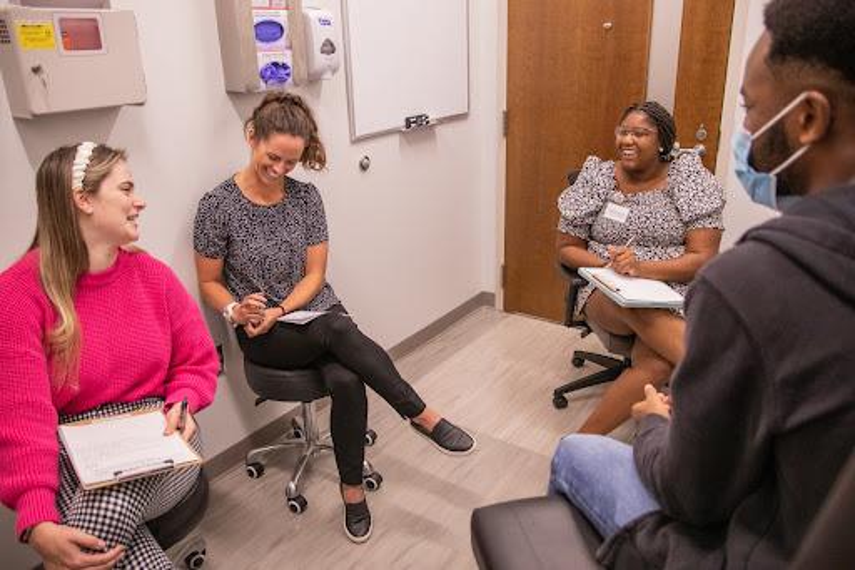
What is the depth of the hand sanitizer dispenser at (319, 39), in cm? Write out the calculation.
Edge pixels: (319, 8), (325, 79)
True size: about 24.3 cm
Size in pixels = sqrt((325 - 319)^2 + (79 - 8)^2) = 71 px
Focal length: about 650 px
Distance = focal length * true size / size in pixels = 650 * 24.3 / 71 = 222.5 cm
